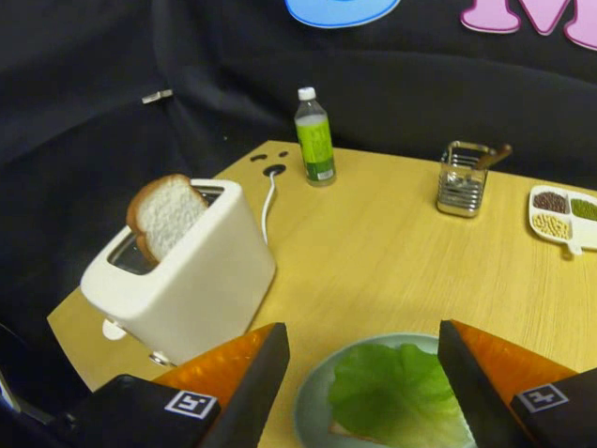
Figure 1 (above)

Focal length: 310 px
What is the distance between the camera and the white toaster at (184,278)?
~0.258 meters

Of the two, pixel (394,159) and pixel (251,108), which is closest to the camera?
pixel (394,159)

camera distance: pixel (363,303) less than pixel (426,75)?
yes

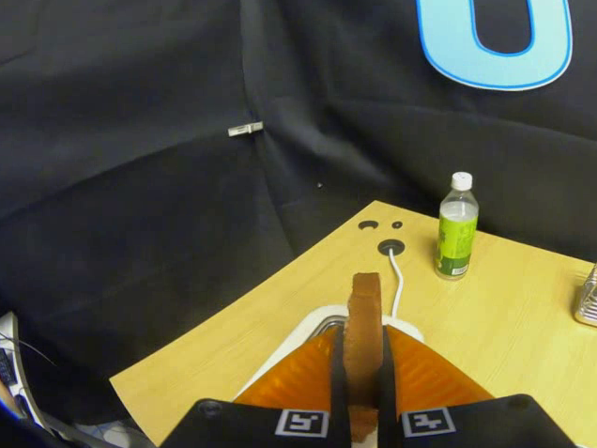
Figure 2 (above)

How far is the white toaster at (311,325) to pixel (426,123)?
~0.518 meters

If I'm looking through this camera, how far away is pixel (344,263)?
~0.594 meters

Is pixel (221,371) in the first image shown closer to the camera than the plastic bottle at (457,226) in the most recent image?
yes

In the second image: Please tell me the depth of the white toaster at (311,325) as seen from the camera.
~0.278 meters

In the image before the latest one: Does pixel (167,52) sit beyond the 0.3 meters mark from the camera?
yes

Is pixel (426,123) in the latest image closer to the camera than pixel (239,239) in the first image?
no

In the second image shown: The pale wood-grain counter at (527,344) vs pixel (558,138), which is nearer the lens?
the pale wood-grain counter at (527,344)

